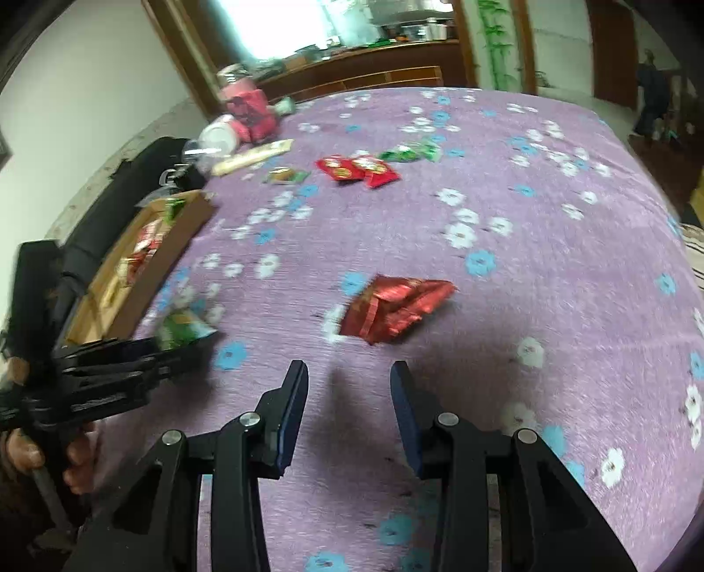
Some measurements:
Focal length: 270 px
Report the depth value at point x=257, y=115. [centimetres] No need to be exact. Close to 41 centimetres.
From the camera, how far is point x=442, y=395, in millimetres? 130 millimetres.
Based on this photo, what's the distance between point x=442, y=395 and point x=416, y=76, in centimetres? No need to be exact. I'd say 113 centimetres.
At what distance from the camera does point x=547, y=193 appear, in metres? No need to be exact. It's about 0.18 metres away.
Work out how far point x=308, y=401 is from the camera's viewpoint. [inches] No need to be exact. Around 6 inches.
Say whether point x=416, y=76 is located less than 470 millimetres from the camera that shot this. No
